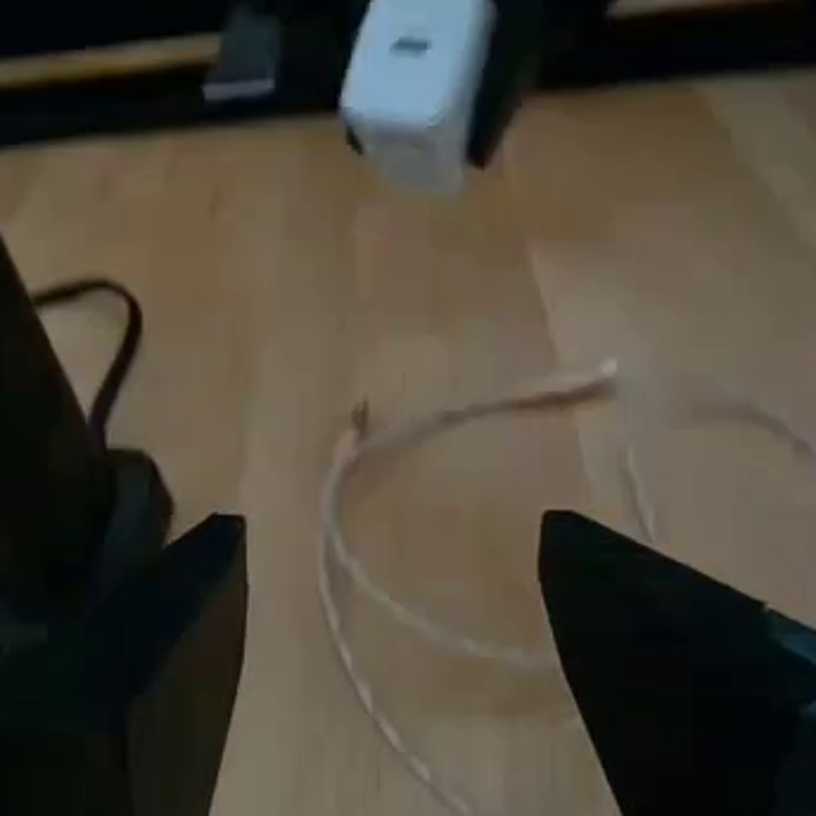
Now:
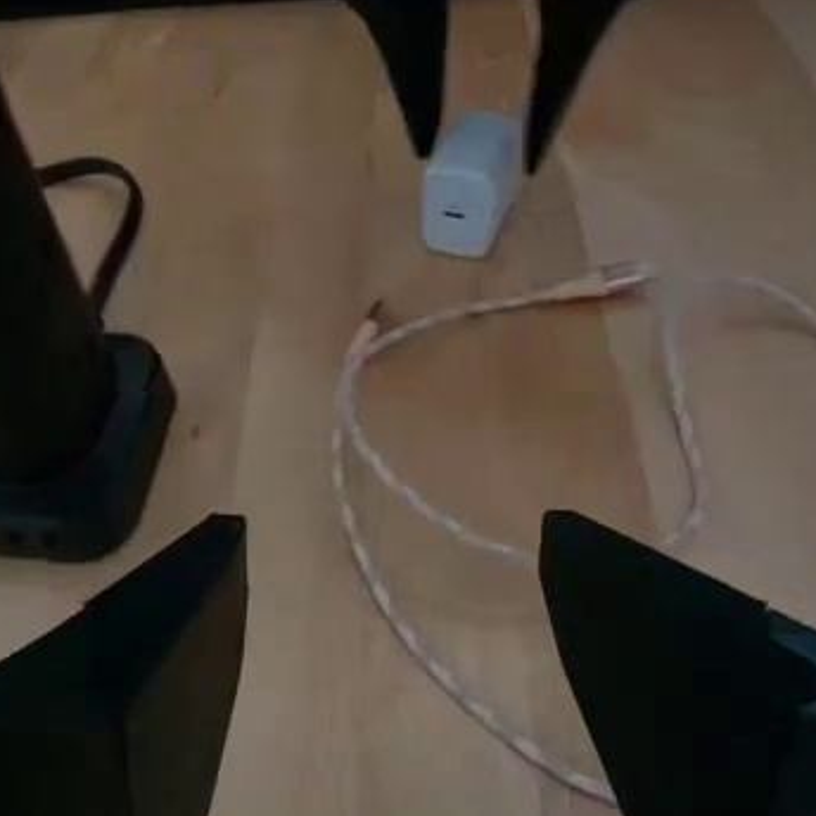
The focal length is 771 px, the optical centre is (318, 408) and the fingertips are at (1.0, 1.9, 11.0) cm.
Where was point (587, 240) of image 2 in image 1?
[555, 340]
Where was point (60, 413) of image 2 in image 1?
[63, 531]
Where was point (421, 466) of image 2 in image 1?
[398, 569]
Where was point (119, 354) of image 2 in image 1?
[119, 470]
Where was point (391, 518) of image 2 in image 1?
[367, 621]
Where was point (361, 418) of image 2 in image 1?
[342, 524]
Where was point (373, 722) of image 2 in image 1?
[357, 810]
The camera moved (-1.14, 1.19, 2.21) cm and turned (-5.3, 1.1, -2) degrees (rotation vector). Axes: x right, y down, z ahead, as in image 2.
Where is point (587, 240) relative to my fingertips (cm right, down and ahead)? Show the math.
In image 1: (555, 340)
Lens distortion: small
Without the rotation = (555, 340) rotated by (5.3, -1.1, 2) degrees = (545, 276)
Disparity in x = 545 - 587 = -42 px
Pixels from centre = 545 - 318 = 227 px
Depth = (focal length * move right - pixels from centre * move ahead) / disparity = (771 * (-1.14) - 227 * 2.21) / (-42) = (-878.94 - 501.67) / (-42) = -1380.61 / (-42) = 32.9 cm
Right of the camera = (x - centre x) * depth / focal length = (587 - 318) * 32.9 / 771 = 11.5 cm
Down from the camera = (y - centre y) * depth / focal length = (240 - 408) * 32.9 / 771 = -7.2 cm
Offset = (right, down, depth) - fingertips = (11.5, -7.2, 32.9) - (1.0, 1.9, 11.0) = (10.5, -9.1, 21.9) cm
If I closed now, would that point be between the fingertips? no
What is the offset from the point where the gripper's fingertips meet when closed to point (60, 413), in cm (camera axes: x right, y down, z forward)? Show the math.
In image 1: (63, 531)
Lens distortion: small
Without the rotation = (63, 531) rotated by (5.3, -1.1, 2) degrees = (46, 450)
Disparity in y = 450 - 413 = 37 px
Pixels from centre = 450 - 408 = 42 px
Depth = (focal length * move down - pixels from centre * move ahead) / disparity = (771 * 1.19 - 42 * 2.21) / 37 = (917.49 - 92.82) / 37 = 824.67 / 37 = 22.3 cm
Right of the camera = (x - centre x) * depth / focal length = (60 - 318) * 22.3 / 771 = -7.5 cm
Down from the camera = (y - centre y) * depth / focal length = (413 - 408) * 22.3 / 771 = 0.1 cm
Offset = (right, down, depth) - fingertips = (-7.5, 0.1, 22.3) - (1.0, 1.9, 11.0) = (-8.5, -1.8, 11.3) cm
If I closed now, would that point be between the fingertips? no
